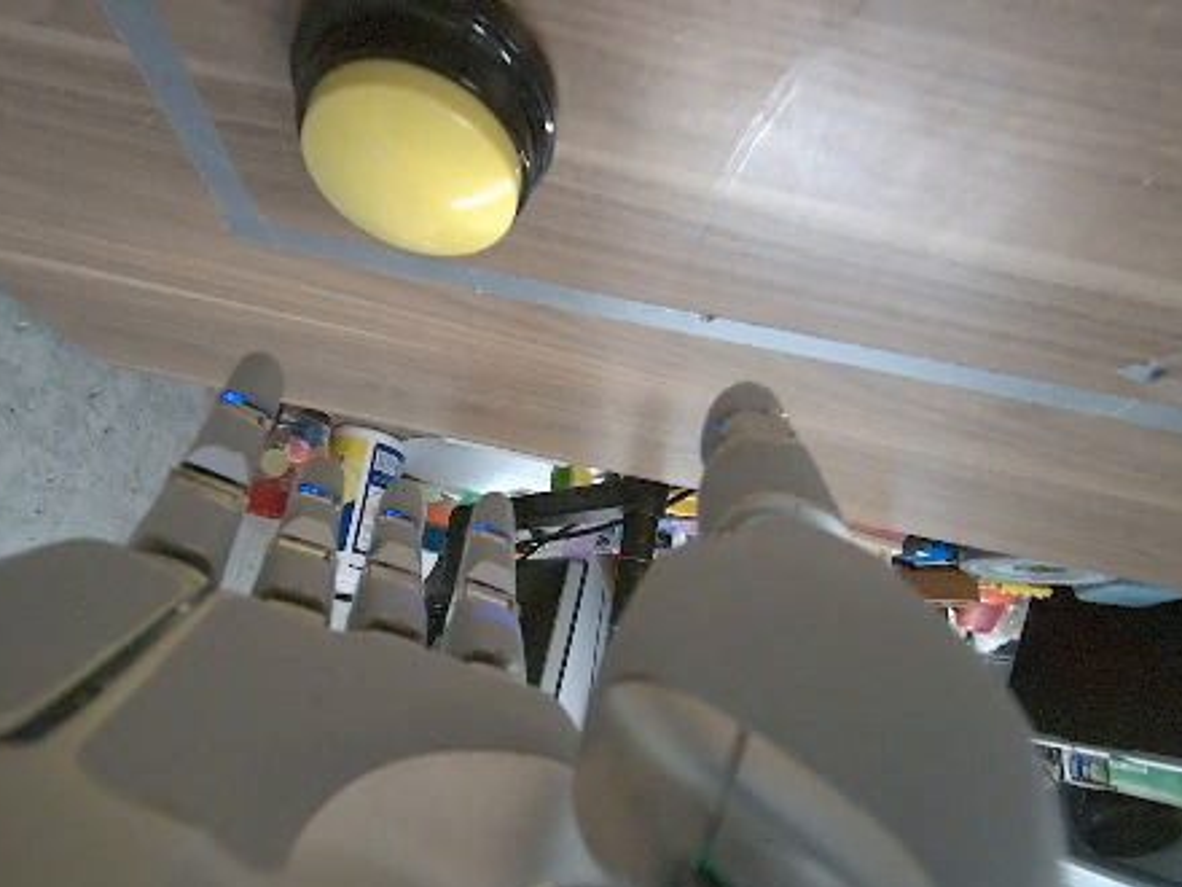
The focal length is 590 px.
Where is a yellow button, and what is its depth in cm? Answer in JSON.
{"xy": [404, 143], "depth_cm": 17.6}
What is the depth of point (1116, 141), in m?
0.17
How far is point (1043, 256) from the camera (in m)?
0.21
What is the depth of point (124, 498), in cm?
62.0
